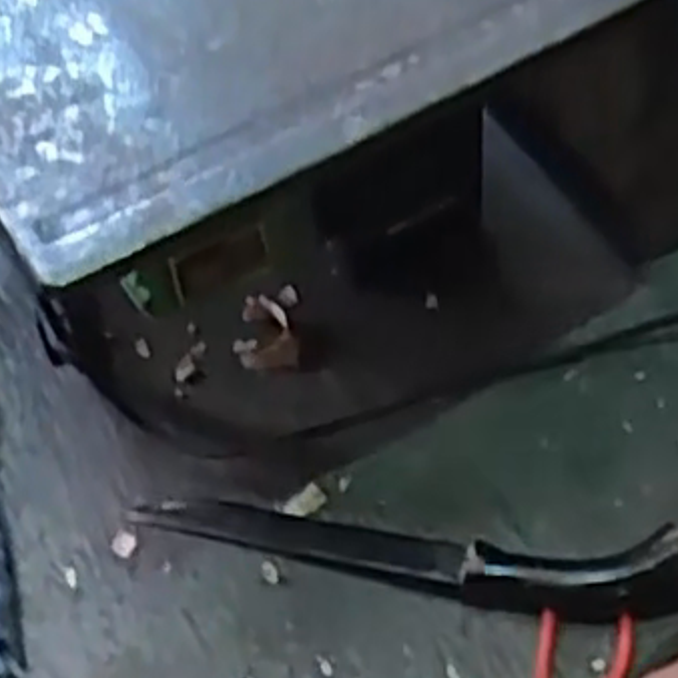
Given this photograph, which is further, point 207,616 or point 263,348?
point 263,348

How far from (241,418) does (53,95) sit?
25.3cm

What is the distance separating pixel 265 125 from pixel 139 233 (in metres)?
0.07

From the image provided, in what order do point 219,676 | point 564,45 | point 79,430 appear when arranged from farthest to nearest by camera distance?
point 79,430, point 219,676, point 564,45

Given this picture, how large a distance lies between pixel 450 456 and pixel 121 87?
28.5 cm

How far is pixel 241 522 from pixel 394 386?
0.12 m

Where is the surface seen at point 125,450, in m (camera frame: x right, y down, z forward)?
(-0.119, 0.061, 0.711)

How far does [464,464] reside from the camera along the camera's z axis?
2.319 feet

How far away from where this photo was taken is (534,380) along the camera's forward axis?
2.415 ft

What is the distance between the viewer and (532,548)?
26.50 inches

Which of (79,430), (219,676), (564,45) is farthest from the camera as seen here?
(79,430)

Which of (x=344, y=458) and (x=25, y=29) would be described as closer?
(x=25, y=29)

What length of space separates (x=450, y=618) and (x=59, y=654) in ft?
0.66

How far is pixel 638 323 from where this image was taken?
74.6 centimetres

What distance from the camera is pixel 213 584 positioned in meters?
0.68

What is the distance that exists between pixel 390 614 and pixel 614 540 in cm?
12.8

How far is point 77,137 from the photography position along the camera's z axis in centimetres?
53.9

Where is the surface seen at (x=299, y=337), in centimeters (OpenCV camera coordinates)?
(-2.3, -0.1, 75.7)

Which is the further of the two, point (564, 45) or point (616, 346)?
point (616, 346)

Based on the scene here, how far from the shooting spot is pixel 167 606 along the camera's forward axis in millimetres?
672

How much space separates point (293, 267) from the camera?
763 millimetres

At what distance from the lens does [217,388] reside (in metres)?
0.75

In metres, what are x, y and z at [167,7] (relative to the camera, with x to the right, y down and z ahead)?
(-0.080, -0.155, 0.576)
